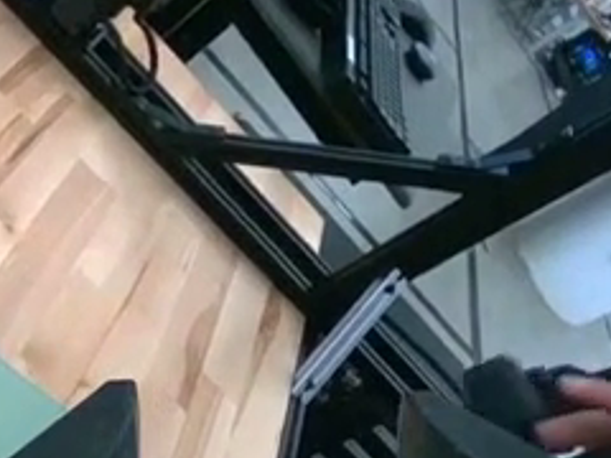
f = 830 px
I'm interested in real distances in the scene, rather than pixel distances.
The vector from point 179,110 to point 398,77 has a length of 476 millimeters.
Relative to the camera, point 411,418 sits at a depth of 102 millimeters.
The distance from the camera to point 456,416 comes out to 98 millimeters.
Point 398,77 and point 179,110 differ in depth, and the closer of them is point 179,110.
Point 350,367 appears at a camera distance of 842 millimeters.
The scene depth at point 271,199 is 845 millimeters.
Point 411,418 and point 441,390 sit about 825 millimeters from each other.
